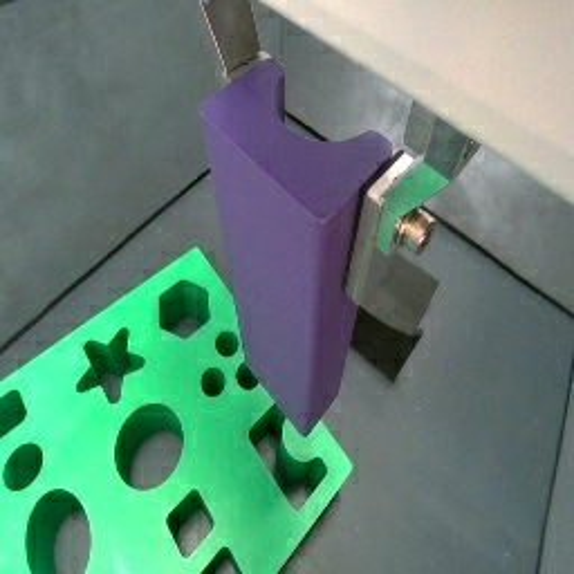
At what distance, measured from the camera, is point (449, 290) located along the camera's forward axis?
45.9cm

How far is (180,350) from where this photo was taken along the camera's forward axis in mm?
320

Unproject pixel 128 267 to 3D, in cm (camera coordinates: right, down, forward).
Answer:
(-18.1, -1.9, 41.7)

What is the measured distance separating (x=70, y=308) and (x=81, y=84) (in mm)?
189

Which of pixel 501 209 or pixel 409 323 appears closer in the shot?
pixel 409 323

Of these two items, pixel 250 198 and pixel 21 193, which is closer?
pixel 250 198

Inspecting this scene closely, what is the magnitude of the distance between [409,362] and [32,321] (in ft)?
1.35

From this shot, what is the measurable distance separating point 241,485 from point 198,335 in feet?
0.36

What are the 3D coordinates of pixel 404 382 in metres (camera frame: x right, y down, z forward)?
(0.138, 0.077, 0.389)

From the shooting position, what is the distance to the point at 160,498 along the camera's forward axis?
26.2 centimetres

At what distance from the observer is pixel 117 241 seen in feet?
1.38

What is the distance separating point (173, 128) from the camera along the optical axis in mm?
466

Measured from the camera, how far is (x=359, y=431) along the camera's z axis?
35.7 cm

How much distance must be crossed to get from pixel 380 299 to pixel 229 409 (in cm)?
21.9

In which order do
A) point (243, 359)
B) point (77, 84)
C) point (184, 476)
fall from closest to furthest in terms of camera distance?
point (184, 476) < point (243, 359) < point (77, 84)

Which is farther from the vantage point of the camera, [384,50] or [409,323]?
[409,323]

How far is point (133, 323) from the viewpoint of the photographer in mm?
327

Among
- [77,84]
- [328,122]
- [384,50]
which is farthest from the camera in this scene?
[328,122]

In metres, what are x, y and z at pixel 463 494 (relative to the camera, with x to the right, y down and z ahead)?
(0.178, 0.150, 0.339)

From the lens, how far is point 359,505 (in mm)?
324

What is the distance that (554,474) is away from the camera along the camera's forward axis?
0.36 metres

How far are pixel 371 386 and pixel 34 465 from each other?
0.32 m

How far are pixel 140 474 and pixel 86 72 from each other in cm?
33.3
